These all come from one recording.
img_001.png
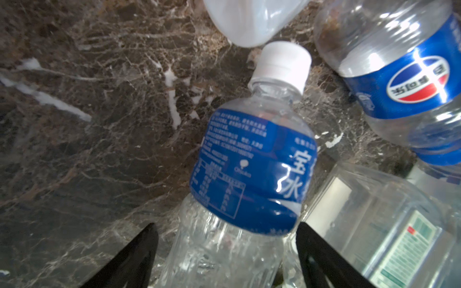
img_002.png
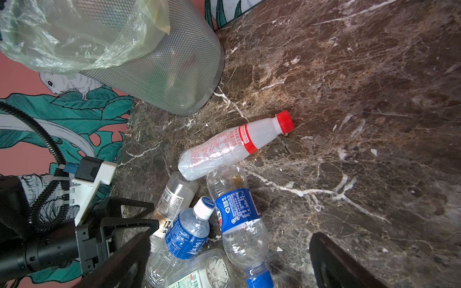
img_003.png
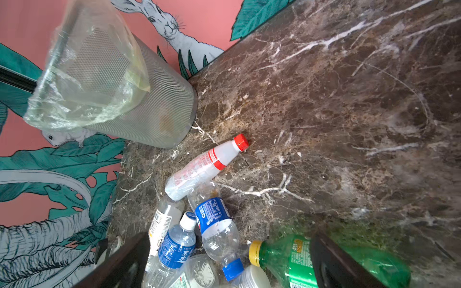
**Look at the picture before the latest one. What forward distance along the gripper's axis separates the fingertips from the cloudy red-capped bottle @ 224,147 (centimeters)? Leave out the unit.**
16.7

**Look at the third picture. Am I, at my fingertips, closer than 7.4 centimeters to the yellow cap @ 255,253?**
no

